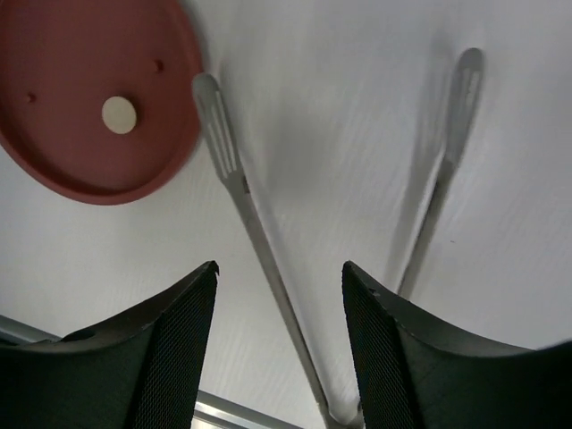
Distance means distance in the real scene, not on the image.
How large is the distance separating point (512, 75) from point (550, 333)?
6.43 inches

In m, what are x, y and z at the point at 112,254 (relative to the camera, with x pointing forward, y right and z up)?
(0.245, -0.122, -0.026)

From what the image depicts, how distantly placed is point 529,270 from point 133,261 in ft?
0.84

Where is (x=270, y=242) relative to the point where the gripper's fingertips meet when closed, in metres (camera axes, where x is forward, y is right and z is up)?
(0.077, -0.006, 0.004)

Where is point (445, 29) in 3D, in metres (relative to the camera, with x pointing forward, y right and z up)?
(0.172, 0.079, 0.093)

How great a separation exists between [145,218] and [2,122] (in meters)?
0.10

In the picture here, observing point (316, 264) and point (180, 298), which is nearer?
point (180, 298)

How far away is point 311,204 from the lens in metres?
0.21

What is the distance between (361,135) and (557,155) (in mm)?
104

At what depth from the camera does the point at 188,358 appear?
0.335 ft

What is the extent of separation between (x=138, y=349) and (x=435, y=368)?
2.15 inches

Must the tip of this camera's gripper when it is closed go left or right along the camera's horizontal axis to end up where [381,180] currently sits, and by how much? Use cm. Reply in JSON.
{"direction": "right", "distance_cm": 5.9}

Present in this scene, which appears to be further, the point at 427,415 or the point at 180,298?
the point at 180,298

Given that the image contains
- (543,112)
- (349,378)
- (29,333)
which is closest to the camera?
(543,112)

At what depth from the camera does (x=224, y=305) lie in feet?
0.81

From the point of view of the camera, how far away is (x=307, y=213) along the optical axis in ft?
0.71

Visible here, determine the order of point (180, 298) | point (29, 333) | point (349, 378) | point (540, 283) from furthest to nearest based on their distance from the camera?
point (29, 333)
point (349, 378)
point (540, 283)
point (180, 298)

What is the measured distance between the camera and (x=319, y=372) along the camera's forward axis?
25.8cm

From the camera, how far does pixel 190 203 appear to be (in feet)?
0.73

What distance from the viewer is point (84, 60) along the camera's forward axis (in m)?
0.20

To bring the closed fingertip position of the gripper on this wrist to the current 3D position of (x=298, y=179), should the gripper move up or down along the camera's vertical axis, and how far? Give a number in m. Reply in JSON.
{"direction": "up", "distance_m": 0.043}

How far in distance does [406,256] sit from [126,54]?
0.20 metres

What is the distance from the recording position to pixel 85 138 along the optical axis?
213mm

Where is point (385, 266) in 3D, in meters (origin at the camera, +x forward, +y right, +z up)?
(0.221, 0.063, -0.031)

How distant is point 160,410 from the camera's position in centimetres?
8.1

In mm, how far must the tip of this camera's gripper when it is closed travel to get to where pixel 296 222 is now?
72

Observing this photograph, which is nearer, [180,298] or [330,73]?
[180,298]
